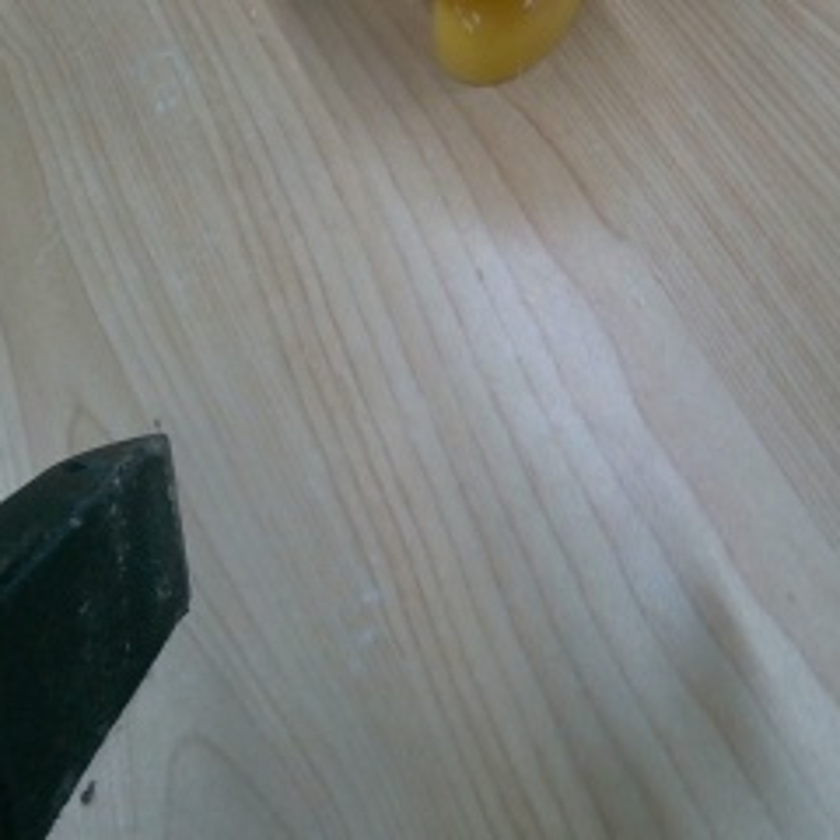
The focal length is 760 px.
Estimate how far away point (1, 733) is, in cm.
6.1
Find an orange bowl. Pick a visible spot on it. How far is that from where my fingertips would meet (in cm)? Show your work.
Where the fingertips would meet: pixel (555, 477), depth ≈ 11.2 cm
Orange bowl: pixel (505, 40), depth ≈ 18.1 cm
Ahead = object depth − fingertip depth = 18.1 − 11.2 = 6.9 cm
Right of the fingertips ≈ -0.6 cm
Down from the fingertips ≈ -10.0 cm
Total distance = √(ahead² + right² + down²) = √(6.9² + (-0.6)² + (-10.0)²) = 12.2 cm
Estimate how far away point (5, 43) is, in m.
0.205
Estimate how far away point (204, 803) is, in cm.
14.1
